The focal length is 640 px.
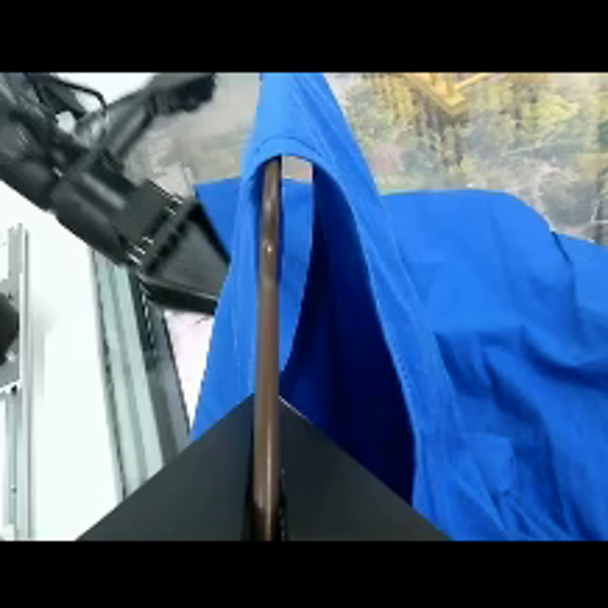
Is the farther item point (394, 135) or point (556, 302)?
point (394, 135)

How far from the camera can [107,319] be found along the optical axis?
69.8cm

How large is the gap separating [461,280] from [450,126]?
24.2 cm

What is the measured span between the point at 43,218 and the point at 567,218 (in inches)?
26.27

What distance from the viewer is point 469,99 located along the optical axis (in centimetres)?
76.9

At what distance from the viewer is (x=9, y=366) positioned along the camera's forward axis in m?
0.674

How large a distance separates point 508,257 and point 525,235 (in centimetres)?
2.8

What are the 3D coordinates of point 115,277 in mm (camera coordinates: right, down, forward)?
(-222, -32, 745)

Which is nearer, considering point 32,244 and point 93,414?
point 93,414

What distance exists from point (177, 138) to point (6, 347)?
397 millimetres

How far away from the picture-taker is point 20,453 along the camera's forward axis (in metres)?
0.592

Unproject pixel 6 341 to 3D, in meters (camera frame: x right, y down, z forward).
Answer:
(-0.332, 0.042, 0.695)

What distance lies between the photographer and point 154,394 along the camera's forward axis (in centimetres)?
60.3

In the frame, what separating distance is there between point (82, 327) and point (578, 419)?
0.503 metres

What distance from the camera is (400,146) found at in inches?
29.39

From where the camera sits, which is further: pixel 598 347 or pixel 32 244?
pixel 32 244

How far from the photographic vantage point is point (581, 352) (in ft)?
1.648

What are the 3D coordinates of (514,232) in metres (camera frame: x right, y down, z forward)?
(0.190, -0.064, 0.600)

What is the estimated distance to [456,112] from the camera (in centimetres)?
76.0

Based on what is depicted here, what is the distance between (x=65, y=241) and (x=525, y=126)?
0.570 m

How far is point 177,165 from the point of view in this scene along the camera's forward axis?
2.868ft
